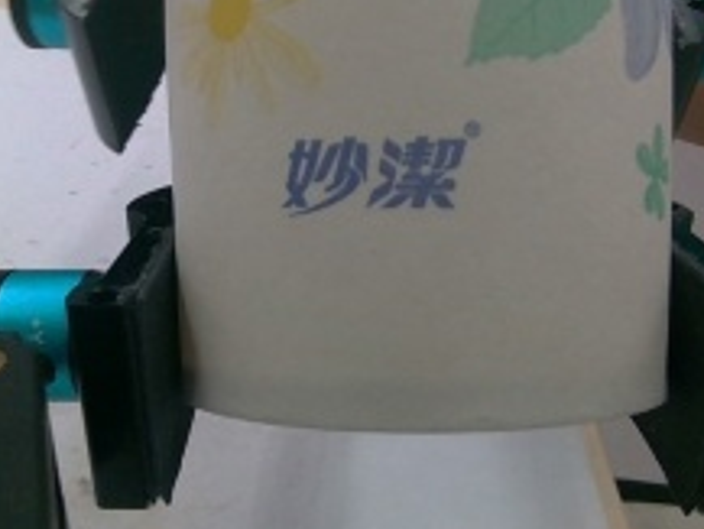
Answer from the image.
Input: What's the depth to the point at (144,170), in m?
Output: Roughly 0.363 m.
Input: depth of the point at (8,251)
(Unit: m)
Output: Somewhere near 0.293 m.
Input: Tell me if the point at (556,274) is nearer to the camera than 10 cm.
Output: yes
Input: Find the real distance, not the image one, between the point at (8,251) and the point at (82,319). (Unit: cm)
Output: About 25.2 cm.
